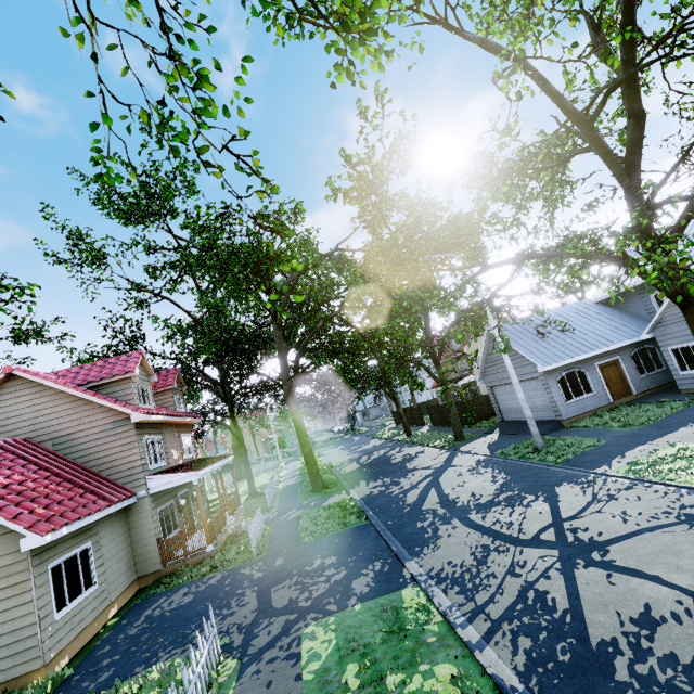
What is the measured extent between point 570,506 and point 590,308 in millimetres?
17618

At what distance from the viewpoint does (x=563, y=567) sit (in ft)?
23.1

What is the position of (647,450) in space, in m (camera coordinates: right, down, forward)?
(10.07, 3.47, 11.62)

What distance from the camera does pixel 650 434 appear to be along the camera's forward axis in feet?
42.9

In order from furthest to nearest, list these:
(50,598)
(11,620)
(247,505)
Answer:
(247,505) → (50,598) → (11,620)

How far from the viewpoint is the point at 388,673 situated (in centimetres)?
560

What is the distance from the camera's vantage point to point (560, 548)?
7.75 metres

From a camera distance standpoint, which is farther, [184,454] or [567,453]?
[184,454]

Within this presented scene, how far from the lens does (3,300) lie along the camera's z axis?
25.0ft

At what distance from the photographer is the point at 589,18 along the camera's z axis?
865cm

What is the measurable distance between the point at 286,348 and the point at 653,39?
20.4 metres

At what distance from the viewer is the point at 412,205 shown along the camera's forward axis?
675 inches

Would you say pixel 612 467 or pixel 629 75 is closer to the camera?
pixel 629 75

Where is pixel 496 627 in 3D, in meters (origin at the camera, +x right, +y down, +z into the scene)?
(2.59, 4.87, 6.03)

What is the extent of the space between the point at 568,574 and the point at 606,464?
260 inches

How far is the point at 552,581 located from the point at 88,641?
1279 cm

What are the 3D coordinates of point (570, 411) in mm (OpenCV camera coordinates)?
(11868, 3420, 18391)

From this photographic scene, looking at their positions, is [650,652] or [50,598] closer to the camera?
[650,652]

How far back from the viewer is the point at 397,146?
15047 mm

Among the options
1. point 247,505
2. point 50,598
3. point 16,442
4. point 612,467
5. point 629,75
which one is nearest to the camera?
point 629,75

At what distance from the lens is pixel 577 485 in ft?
35.5

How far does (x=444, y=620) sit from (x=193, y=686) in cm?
446

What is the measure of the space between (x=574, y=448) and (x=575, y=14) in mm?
14142
